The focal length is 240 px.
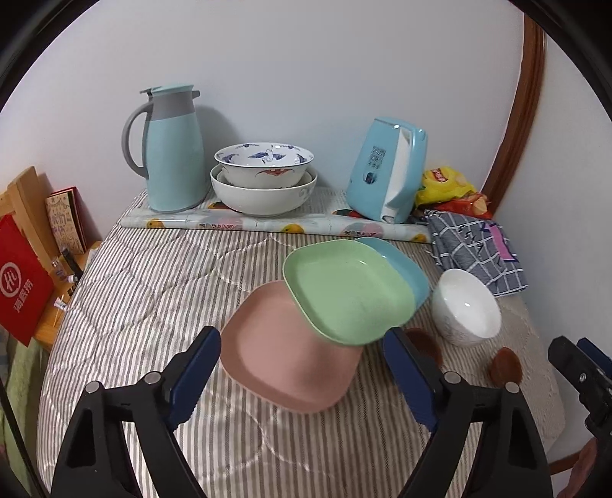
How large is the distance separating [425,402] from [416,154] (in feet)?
1.162

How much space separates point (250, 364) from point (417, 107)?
23.37 inches

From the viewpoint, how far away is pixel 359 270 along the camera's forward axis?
304 mm

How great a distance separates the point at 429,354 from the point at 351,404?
0.379ft

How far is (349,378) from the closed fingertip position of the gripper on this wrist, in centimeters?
11.9

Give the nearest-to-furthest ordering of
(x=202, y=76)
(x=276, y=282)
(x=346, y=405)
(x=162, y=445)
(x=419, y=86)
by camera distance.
(x=162, y=445) < (x=346, y=405) < (x=276, y=282) < (x=202, y=76) < (x=419, y=86)

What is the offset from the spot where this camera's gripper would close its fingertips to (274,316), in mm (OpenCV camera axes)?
(-33, 23, 140)

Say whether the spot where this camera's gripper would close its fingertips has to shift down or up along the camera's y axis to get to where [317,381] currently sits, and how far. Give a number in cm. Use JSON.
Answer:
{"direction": "down", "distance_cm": 8.5}

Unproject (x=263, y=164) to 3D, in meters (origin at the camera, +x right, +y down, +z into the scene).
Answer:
(-0.081, -0.212, 0.457)

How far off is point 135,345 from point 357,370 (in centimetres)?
26.4

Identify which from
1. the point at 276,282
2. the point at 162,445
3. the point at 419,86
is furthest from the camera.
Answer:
the point at 419,86

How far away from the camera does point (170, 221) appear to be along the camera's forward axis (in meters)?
0.353

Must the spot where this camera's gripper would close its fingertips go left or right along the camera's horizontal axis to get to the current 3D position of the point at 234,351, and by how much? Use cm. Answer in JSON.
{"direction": "left", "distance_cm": 7.2}

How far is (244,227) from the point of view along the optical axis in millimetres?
371

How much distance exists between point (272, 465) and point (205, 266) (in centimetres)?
26.8

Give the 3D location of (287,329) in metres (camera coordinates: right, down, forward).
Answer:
(-0.017, 0.072, 0.263)

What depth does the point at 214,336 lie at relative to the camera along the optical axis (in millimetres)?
101

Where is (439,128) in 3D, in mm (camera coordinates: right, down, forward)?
(339, -340, 436)

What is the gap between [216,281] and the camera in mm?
305

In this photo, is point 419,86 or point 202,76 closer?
point 202,76

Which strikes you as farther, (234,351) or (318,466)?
(234,351)

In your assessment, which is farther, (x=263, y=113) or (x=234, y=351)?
(x=263, y=113)

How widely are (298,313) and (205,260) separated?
161 millimetres

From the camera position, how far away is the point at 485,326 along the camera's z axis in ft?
0.843

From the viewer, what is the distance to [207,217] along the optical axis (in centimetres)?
36.3

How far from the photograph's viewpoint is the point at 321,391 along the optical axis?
0.709ft

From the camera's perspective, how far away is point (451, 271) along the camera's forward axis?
0.298m
